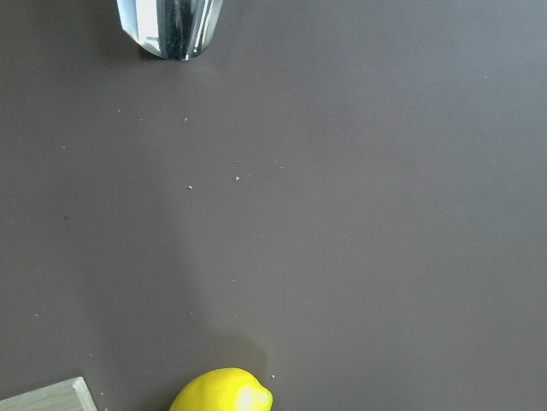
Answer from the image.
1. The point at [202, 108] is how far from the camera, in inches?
13
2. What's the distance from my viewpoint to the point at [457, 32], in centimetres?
32
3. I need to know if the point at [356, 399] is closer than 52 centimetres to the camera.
yep
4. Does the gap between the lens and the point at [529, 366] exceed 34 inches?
nope
